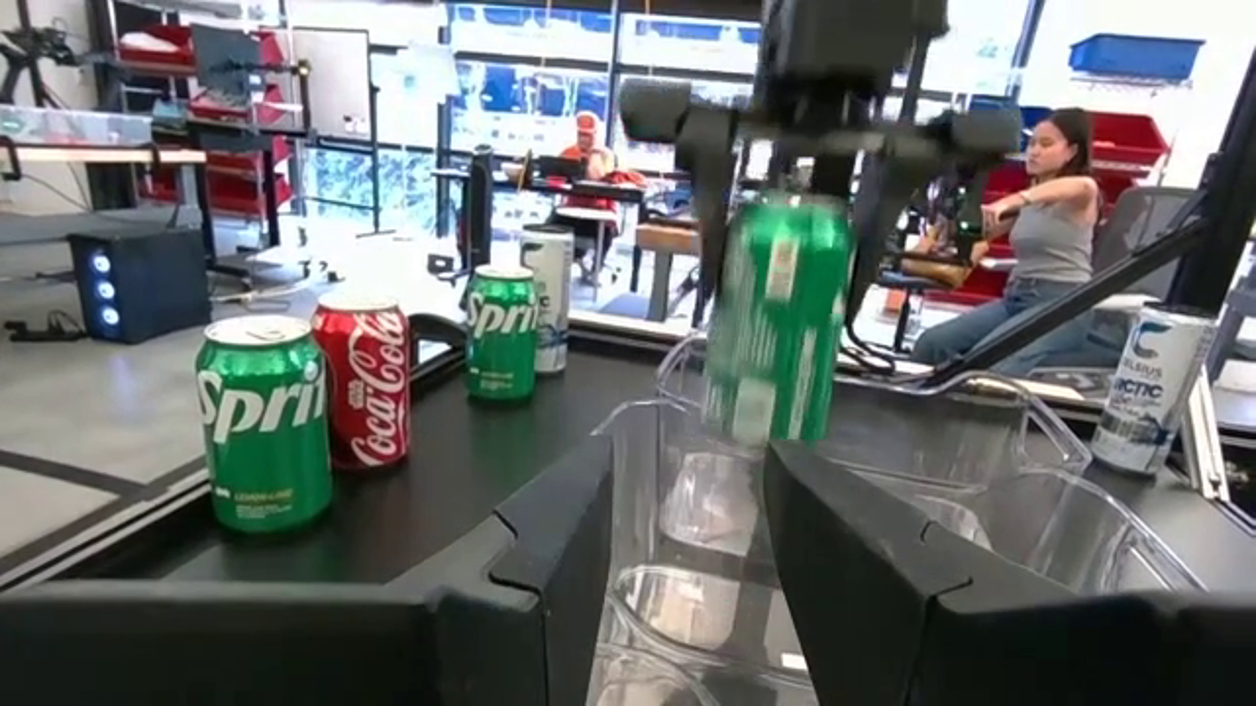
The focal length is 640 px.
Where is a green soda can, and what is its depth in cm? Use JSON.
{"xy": [774, 340], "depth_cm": 30.5}
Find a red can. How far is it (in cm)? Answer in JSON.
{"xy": [360, 320], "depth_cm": 45.8}
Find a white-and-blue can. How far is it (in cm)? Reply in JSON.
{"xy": [1170, 334], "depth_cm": 58.4}
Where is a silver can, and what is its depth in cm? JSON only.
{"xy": [546, 244], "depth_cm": 67.5}
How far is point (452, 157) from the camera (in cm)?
475.7
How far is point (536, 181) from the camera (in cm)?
436.2
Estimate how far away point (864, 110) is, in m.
0.30
